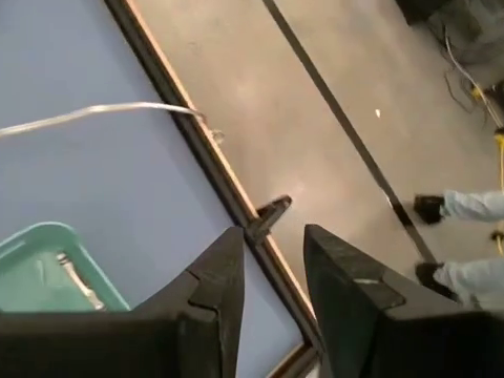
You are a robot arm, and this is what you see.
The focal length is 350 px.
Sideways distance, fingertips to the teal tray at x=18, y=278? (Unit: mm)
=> left 212 mm
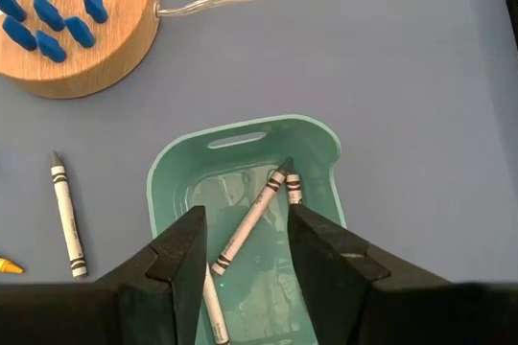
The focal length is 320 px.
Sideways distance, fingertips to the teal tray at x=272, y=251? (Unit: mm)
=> right 27 mm
